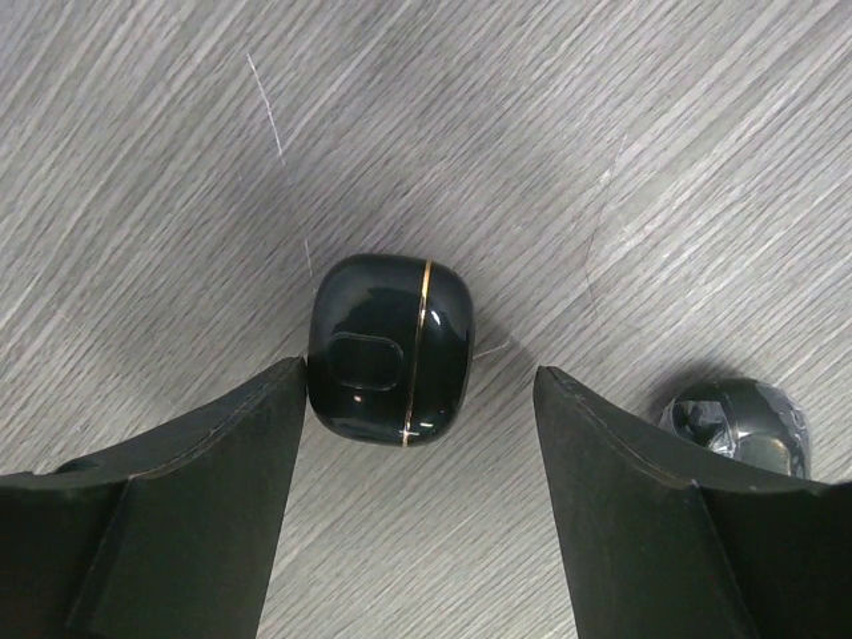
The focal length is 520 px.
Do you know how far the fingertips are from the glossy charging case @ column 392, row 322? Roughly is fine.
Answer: The fingertips are 2cm from the glossy charging case.
